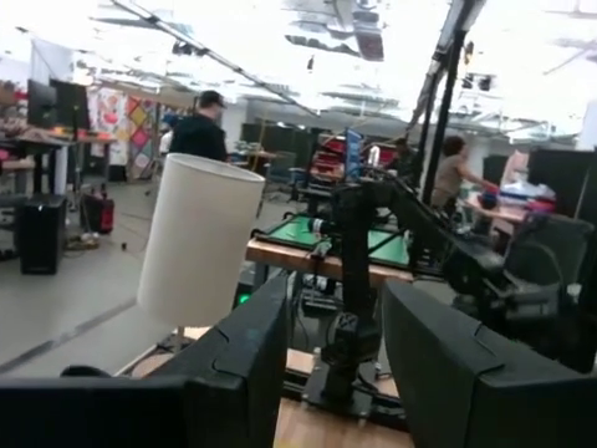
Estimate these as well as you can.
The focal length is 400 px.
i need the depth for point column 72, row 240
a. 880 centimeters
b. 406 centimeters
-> b
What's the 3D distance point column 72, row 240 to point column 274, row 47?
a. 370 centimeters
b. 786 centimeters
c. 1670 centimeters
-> a
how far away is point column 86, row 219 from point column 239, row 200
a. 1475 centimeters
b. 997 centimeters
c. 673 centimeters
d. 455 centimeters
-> d
